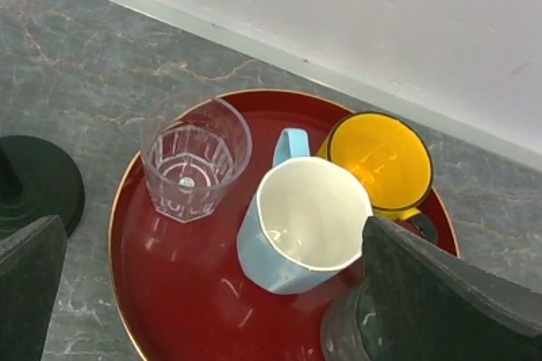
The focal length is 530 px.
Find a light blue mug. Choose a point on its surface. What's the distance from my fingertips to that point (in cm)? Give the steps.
Where the fingertips would meet: pixel (212, 231), depth ≈ 14.9 cm
Light blue mug: pixel (300, 230), depth ≈ 43.2 cm
Ahead = object depth - fingertip depth = 43.2 - 14.9 = 28.3 cm
Right of the fingertips ≈ 6.8 cm
Down from the fingertips ≈ 3.9 cm
Straight-line distance = √(ahead² + right² + down²) = √(28.3² + 6.8² + 3.9²) = 29.4 cm
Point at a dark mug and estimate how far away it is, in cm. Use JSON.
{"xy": [352, 346], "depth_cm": 36.1}
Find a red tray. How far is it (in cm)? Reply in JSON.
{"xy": [235, 346], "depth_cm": 41.6}
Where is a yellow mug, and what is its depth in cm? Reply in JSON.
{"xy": [371, 143], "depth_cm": 44.9}
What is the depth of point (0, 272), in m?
0.106
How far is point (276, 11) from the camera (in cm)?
54.0
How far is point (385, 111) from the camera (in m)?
0.563
